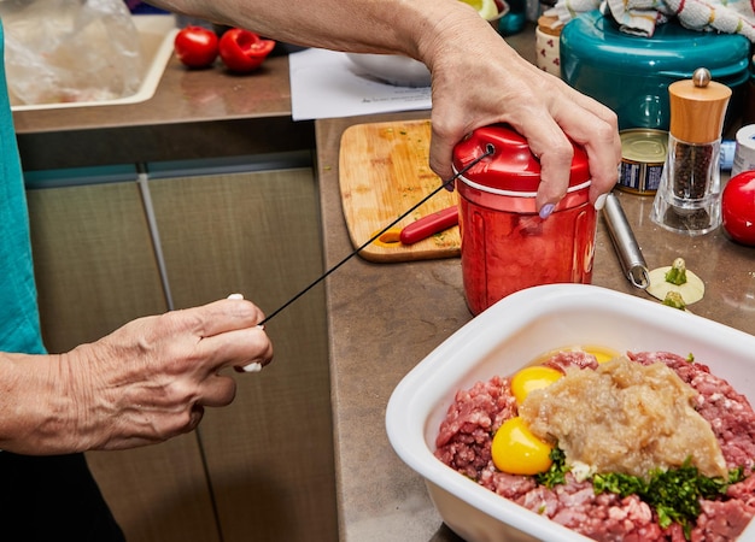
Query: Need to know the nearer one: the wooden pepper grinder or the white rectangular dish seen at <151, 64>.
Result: the wooden pepper grinder
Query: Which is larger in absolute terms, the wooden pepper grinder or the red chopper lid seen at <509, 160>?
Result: the wooden pepper grinder
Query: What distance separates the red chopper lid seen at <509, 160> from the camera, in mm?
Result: 1063 millimetres
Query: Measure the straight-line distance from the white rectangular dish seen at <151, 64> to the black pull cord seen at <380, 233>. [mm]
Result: 830 millimetres
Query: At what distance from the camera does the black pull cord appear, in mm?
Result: 1128 millimetres
